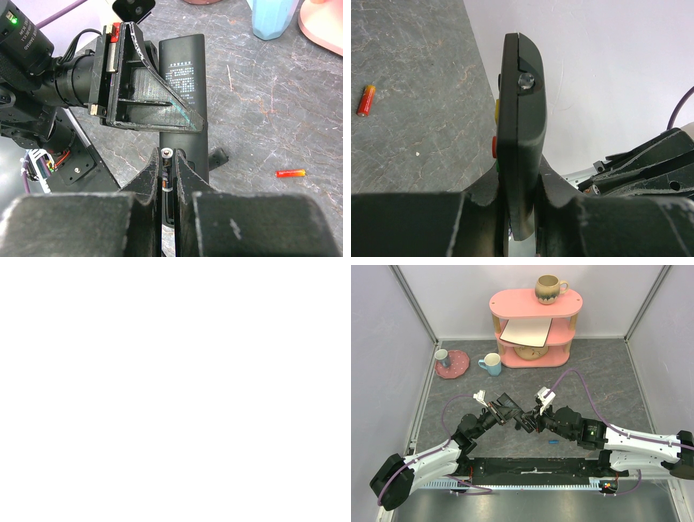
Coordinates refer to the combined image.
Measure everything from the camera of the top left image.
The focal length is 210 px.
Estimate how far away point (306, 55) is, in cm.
42.5
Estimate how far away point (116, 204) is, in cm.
3.8
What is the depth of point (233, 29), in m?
0.496
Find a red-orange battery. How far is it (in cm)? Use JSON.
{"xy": [290, 173], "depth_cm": 33.3}
